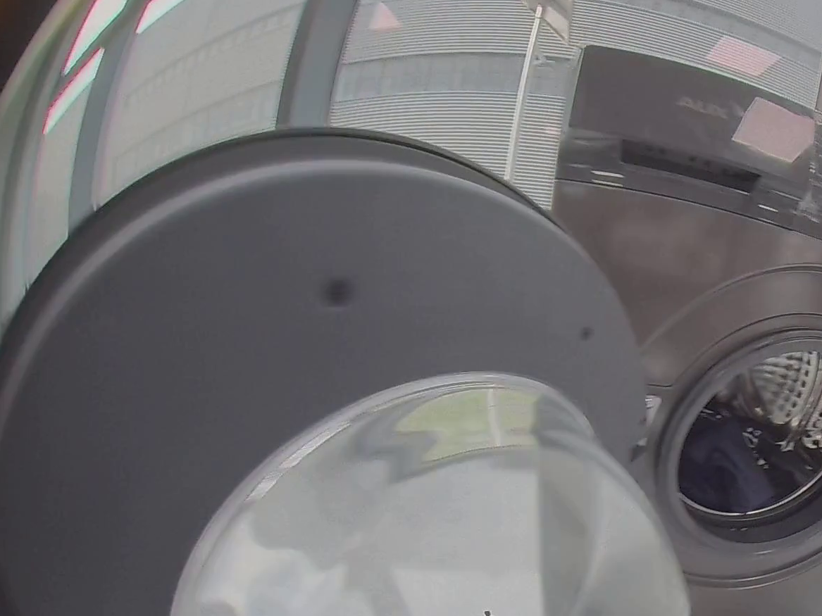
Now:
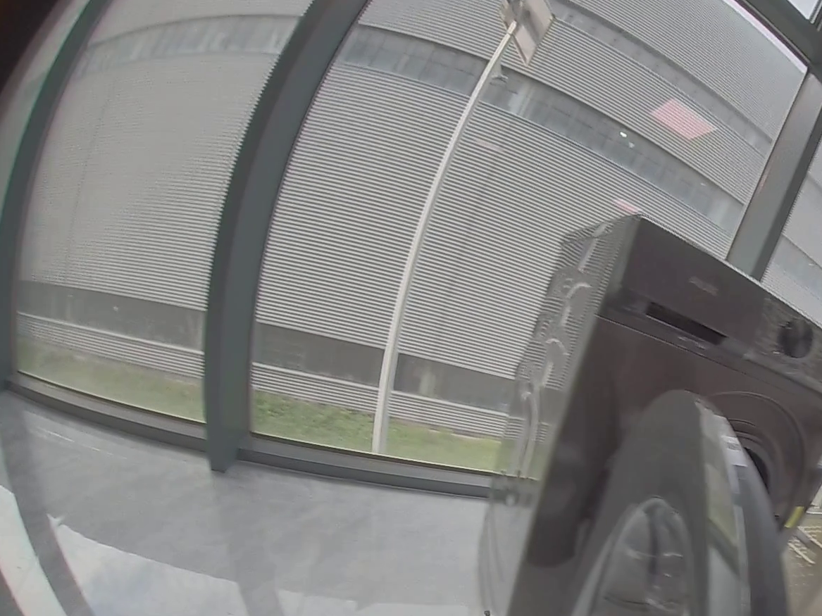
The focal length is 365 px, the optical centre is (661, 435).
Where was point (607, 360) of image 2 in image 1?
[584, 236]
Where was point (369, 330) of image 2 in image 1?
hidden
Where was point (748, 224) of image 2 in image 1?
hidden
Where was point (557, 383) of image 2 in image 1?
hidden
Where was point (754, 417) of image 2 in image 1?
out of view
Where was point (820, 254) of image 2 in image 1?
out of view
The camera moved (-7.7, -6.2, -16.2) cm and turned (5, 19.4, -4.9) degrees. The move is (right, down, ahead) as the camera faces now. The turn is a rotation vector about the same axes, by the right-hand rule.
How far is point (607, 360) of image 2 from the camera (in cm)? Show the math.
Same point in image 1: (584, 236)
Lens distortion: too large to triangulate
Estimated depth ≈ 41.4 cm
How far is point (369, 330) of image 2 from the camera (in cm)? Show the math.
Same point in image 1: hidden, so can't triangulate
Estimated depth ≈ 82.8 cm
